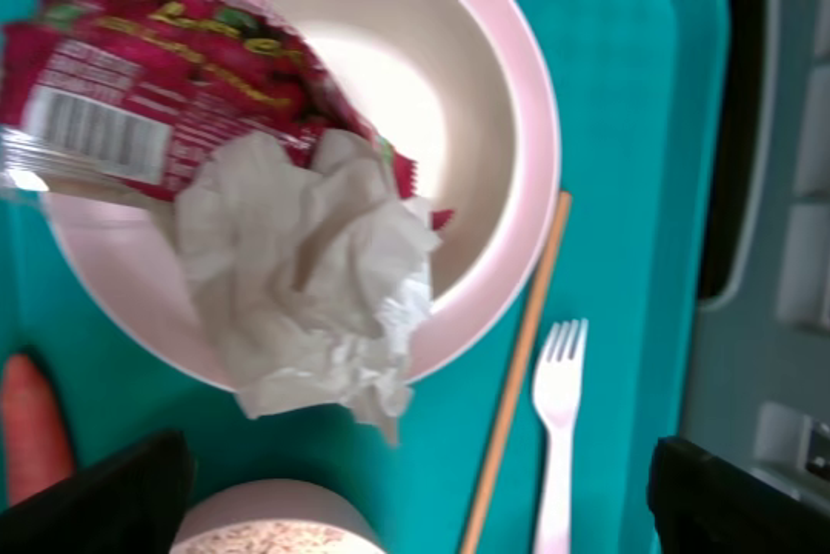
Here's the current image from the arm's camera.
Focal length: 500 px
> Width across the crumpled white napkin near (315, 268), please. Reply in plain English.
Side to side, the width of the crumpled white napkin near (315, 268) is about 7.2 centimetres.
> the depth at the crumpled white napkin near (315, 268)? Reply in plain English.
Measured from the camera, the crumpled white napkin near (315, 268) is 12.5 centimetres away.
> Tell me the distance between the camera and the red snack wrapper near (131, 93). Reply in plain English.
The red snack wrapper near (131, 93) has a depth from the camera of 11.9 centimetres.
